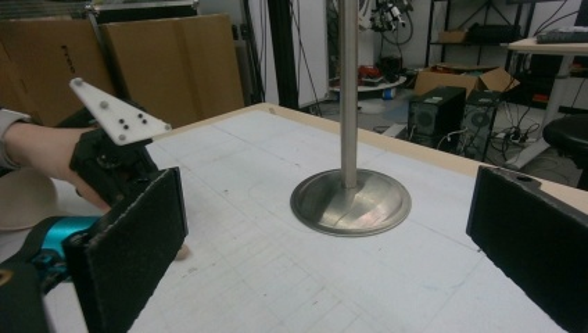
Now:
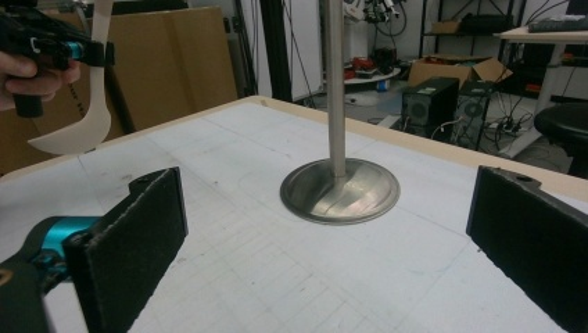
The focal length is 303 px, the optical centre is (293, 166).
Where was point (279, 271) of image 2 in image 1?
[291, 283]
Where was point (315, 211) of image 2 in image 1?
[326, 222]
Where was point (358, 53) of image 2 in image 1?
[364, 61]
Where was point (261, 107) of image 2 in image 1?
[269, 115]
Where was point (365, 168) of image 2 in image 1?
[375, 179]
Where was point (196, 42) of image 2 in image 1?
[204, 48]
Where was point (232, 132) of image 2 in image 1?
[241, 140]
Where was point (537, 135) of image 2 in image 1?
[545, 146]
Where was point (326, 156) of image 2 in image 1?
[337, 166]
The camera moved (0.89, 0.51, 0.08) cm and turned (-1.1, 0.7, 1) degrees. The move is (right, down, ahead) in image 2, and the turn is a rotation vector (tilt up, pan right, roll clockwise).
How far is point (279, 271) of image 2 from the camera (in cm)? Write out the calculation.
Match in image 1: (291, 283)
Lens distortion: small
With the camera's turn undone = (291, 283) rotated by (1.1, -0.7, -1) degrees = (289, 276)
Parallax in x = 289 - 279 = 10 px
Pixels from centre = 289 - 293 = -4 px
Depth = (focal length · move right - pixels from centre · move ahead) / parallax = (303 · 0.89 - (-4) · 0.08) / 10 = (269.67 - (-0.32)) / 10 = 269.99 / 10 = 27.0 cm
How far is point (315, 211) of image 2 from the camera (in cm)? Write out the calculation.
Match in image 1: (326, 222)
Lens distortion: small
With the camera's turn undone = (326, 222) rotated by (1.1, -0.7, -1) degrees = (323, 215)
Parallax in x = 323 - 315 = 8 px, too small to triangulate
Depth by eye ≈ 33.4 cm
